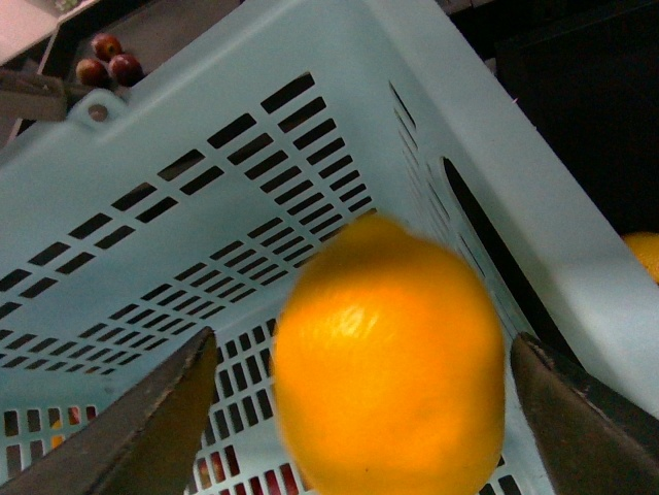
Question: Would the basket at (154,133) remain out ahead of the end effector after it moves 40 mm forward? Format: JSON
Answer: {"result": true}

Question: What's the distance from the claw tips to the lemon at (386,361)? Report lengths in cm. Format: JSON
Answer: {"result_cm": 0.8}

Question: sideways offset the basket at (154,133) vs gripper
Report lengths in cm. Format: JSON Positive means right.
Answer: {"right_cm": -8.5}

